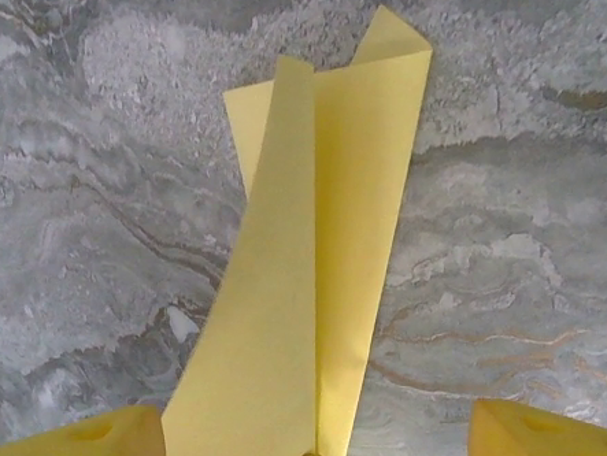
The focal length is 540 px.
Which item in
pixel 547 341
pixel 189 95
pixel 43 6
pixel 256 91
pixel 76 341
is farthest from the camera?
pixel 76 341

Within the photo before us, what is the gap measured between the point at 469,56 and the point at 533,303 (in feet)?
0.214

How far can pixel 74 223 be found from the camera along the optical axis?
284mm

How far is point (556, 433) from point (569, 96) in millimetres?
76

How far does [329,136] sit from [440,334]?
68mm

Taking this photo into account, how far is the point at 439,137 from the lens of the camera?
0.459 ft

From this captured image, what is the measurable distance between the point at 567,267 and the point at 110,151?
0.632ft

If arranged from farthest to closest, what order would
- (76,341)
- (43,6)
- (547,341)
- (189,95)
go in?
(76,341) > (43,6) > (189,95) > (547,341)

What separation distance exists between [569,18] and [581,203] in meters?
0.041

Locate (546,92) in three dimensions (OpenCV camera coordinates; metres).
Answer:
(0.055, -0.031, 0.120)

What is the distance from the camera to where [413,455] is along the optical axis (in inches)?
7.29

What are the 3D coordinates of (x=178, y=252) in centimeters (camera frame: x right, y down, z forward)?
(-5.4, 1.1, 23.3)

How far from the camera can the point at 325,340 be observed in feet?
0.606

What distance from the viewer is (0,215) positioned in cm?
34.6

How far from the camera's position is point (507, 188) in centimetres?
13.3

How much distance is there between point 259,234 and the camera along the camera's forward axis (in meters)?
0.124

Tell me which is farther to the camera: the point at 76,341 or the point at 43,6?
the point at 76,341

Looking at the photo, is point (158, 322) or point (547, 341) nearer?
point (547, 341)

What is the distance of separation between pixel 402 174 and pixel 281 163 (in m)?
0.047

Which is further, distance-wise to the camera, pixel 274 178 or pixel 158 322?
pixel 158 322

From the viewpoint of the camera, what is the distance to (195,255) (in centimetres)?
22.6

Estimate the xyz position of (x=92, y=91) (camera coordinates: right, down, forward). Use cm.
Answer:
(-9.2, -6.0, 23.3)

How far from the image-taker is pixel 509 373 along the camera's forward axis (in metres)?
0.151
